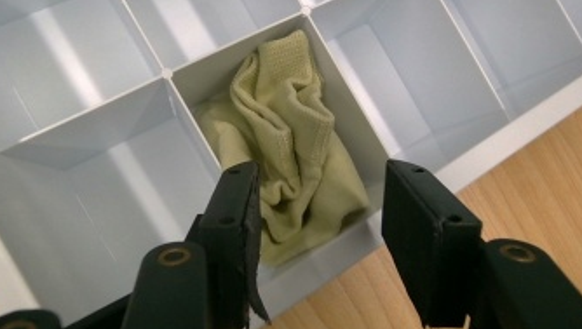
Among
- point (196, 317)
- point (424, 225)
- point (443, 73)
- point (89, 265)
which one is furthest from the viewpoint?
point (443, 73)

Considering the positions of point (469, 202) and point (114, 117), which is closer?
point (114, 117)

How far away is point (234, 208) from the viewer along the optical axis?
0.076m

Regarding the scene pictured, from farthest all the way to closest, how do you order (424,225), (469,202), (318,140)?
(469,202)
(318,140)
(424,225)

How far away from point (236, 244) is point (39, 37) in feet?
0.557

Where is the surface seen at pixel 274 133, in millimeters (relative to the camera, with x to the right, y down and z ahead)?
(-6, -11, 137)

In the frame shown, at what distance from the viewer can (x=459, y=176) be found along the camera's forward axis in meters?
0.126

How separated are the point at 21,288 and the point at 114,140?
8.7 cm

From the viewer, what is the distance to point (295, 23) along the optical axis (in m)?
0.153

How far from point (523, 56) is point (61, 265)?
23.7cm

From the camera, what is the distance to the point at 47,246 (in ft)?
0.397

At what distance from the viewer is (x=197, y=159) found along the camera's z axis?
18.7 cm

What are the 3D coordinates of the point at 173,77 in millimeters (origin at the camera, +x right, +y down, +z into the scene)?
(-44, -32, 141)

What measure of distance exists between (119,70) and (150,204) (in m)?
0.067

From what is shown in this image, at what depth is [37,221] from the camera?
0.122 m

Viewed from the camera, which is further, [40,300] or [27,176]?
[27,176]

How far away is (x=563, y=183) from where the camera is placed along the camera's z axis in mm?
233

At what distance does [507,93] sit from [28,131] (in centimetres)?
24.6

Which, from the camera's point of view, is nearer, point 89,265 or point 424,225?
point 424,225

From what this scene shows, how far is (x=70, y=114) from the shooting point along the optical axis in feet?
0.578

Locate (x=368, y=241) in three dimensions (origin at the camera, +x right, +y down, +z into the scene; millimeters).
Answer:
(24, 24, 118)

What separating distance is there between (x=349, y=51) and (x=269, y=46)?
0.074 meters

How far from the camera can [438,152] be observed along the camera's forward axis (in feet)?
0.582
